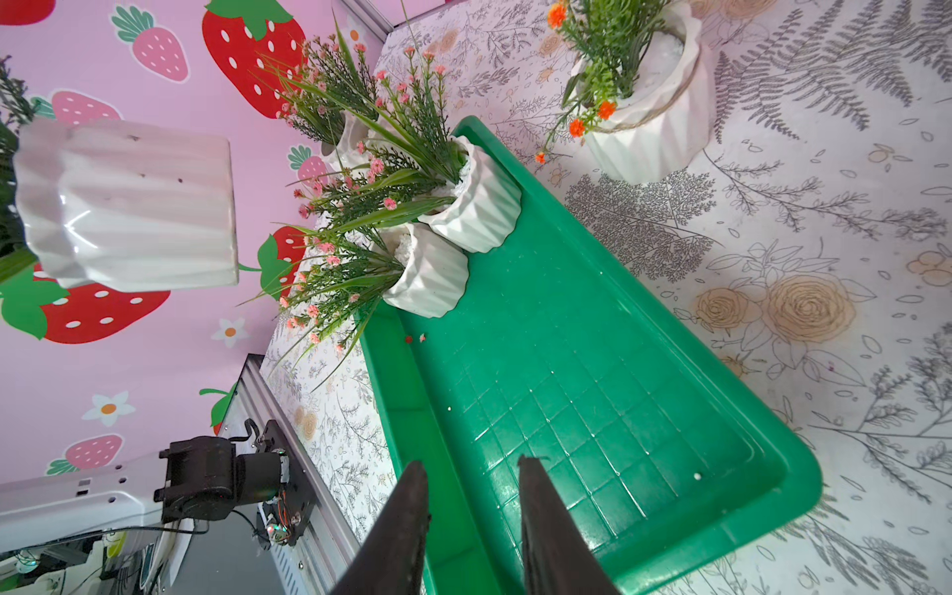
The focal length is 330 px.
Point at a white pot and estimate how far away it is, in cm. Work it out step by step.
Location: (124, 189)
Endpoints: (125, 121), (125, 291)
Apparent size = 291 − 121 = 170 px
Real size ≈ 8.4 cm
Distance from the camera = focal length × real size ÷ apparent size = 330 × 8.4 ÷ 170 = 16.3 cm
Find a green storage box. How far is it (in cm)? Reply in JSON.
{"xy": [560, 370], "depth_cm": 28.6}
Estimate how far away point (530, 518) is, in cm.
7.4
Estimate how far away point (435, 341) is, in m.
0.387
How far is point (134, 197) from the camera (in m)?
0.164
